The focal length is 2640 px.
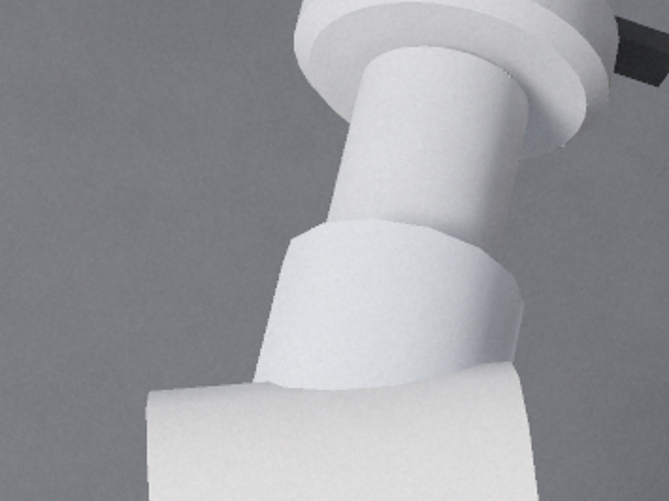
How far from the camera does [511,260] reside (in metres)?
0.932

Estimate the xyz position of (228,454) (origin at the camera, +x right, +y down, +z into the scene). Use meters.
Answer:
(-0.023, 0.045, 0.577)

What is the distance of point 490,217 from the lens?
0.637 metres

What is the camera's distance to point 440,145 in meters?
0.635

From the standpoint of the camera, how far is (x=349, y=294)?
60.7 centimetres

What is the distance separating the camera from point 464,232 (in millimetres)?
628

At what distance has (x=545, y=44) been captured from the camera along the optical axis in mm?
643

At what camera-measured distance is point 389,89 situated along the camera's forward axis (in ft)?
2.124

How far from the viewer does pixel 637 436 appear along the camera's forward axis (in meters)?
0.897

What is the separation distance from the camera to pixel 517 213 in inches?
37.06

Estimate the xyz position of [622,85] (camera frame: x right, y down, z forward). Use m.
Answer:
(0.106, -0.061, 0.968)
